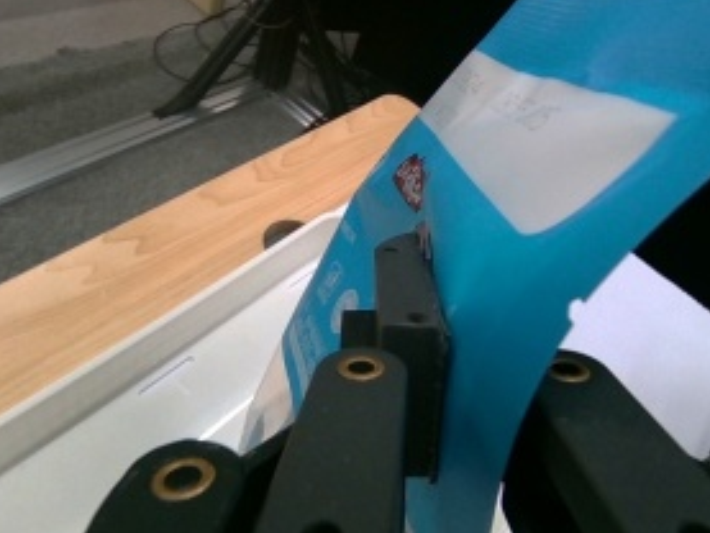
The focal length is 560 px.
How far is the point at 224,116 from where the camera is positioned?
1.517 meters

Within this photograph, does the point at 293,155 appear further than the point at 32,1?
No

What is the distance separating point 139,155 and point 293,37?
1.749 ft

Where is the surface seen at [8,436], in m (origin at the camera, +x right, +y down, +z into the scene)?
(-0.153, 0.075, 0.247)

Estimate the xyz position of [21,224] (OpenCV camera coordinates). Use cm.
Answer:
(-67.3, -8.5, 114.1)

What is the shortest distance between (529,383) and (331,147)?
1.514 feet

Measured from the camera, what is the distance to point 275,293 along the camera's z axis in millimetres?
366

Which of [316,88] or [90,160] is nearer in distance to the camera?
[90,160]

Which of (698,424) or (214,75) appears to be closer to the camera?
(698,424)

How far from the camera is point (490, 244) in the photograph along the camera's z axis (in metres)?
0.086

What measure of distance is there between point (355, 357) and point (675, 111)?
5.3cm

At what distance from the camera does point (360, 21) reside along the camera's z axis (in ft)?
4.664

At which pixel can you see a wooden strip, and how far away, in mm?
(73, 306), 343 mm

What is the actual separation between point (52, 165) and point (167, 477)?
1373 millimetres

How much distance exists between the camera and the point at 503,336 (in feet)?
0.246

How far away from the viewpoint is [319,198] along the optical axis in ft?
1.525

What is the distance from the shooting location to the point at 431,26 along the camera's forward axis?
1270 millimetres

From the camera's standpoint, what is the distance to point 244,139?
1487mm

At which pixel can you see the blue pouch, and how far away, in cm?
(547, 208), 8.0 cm
